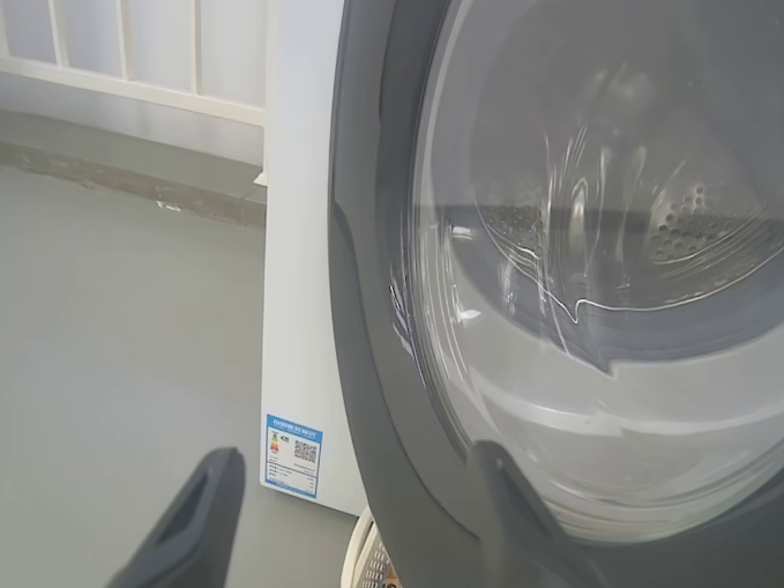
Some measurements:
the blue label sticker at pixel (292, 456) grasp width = 67 millimetres.
